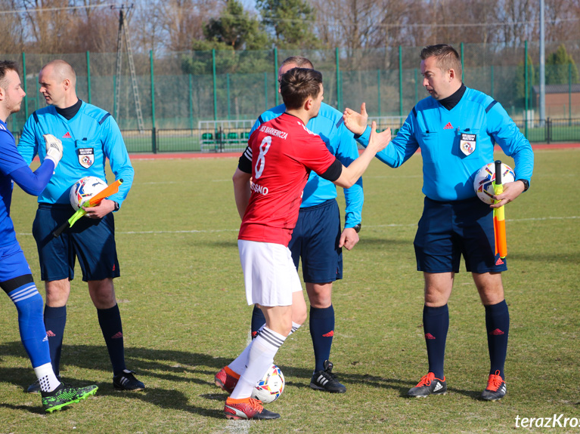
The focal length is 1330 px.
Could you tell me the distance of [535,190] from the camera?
2940cm

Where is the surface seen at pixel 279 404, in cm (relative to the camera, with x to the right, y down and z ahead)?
(-7, 119, 838)

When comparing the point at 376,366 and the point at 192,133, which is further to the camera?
the point at 192,133

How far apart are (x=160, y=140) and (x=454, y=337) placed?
54.4 metres

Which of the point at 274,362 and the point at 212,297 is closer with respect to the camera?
the point at 274,362

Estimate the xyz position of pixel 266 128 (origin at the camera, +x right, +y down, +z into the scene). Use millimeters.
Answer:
(-131, -496, 7435)

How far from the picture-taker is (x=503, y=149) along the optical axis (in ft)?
28.3

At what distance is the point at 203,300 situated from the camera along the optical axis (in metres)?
13.6

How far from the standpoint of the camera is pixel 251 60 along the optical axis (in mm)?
75775

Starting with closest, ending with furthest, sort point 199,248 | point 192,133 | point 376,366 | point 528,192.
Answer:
point 376,366 → point 199,248 → point 528,192 → point 192,133

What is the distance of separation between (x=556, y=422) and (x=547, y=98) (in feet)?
235

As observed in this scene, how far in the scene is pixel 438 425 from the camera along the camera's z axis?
297 inches

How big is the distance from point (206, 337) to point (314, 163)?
4.20 m

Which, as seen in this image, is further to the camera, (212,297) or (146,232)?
(146,232)

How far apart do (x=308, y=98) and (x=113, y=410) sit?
237 cm

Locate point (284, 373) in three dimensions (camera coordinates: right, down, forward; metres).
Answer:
(-0.04, 1.13, 9.58)

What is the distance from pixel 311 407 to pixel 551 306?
482 cm

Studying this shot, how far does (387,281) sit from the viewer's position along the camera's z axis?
48.3 feet

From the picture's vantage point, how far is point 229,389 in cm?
827

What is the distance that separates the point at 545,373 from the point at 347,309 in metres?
3.87

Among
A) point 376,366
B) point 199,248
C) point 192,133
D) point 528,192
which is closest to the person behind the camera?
point 376,366

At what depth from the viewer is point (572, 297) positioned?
13.0 metres

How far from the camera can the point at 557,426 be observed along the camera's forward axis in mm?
7380
